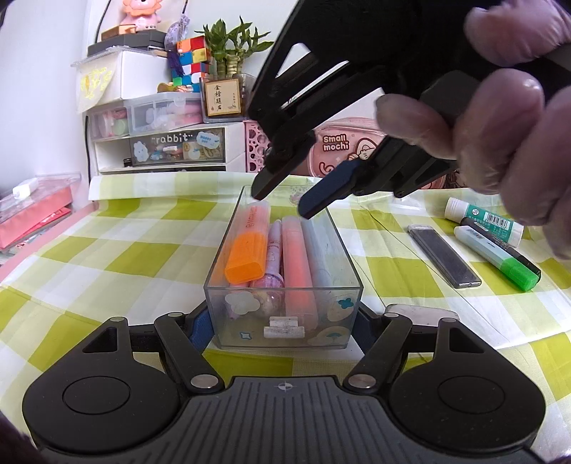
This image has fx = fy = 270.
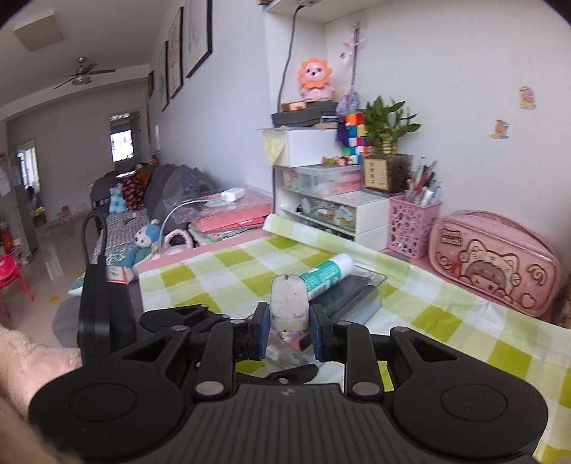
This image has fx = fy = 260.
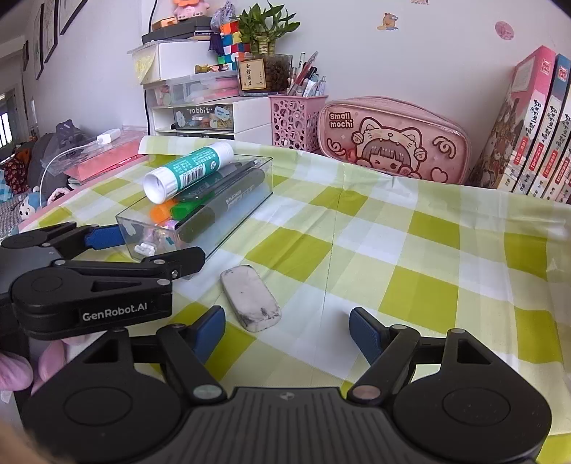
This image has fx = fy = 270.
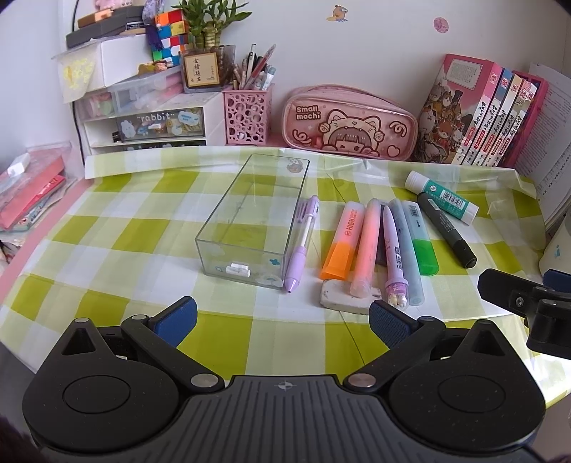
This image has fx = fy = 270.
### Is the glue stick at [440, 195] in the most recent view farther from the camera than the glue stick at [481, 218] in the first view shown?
yep

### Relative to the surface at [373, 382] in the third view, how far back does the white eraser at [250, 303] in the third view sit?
10.9 cm

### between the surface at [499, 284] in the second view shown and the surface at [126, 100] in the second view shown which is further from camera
the surface at [126, 100] in the second view shown

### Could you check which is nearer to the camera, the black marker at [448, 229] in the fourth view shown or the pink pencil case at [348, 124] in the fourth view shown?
the black marker

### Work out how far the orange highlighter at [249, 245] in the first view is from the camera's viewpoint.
17.1 cm

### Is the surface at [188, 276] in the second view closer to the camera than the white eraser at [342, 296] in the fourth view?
nope

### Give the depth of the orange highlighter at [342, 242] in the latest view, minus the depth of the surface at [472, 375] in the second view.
20.2 cm

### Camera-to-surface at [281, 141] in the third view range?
46.2 cm

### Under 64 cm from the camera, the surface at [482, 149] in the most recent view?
yep

